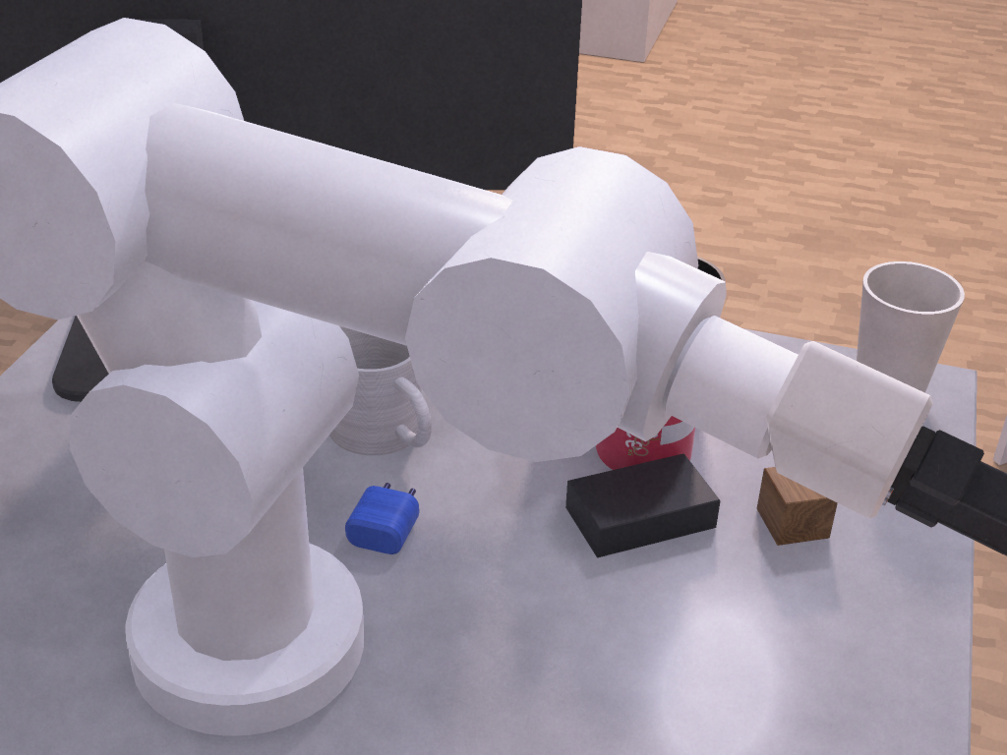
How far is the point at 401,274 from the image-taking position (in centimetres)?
62.1

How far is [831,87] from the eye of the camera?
3108 millimetres

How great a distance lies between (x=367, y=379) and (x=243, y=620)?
0.787ft

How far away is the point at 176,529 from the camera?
70.9 centimetres

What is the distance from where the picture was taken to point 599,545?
2.990 ft

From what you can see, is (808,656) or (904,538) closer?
(808,656)

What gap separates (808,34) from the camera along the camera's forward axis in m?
3.37

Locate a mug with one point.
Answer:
(383,400)

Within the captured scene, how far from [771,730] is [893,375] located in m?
0.34

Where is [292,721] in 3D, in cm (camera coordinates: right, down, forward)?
(-12.4, 20.3, 79.1)

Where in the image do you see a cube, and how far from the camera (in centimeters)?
[794, 509], 91.5 centimeters

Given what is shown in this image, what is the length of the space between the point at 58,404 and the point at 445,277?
21.71 inches

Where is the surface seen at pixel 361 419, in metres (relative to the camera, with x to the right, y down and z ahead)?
(-0.104, 0.031, 0.983)

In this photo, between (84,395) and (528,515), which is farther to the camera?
(84,395)

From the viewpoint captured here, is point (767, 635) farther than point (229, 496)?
Yes

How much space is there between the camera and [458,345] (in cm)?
61.8

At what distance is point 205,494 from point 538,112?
0.45 m

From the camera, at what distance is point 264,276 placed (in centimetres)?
63.6

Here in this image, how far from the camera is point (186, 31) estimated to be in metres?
0.93
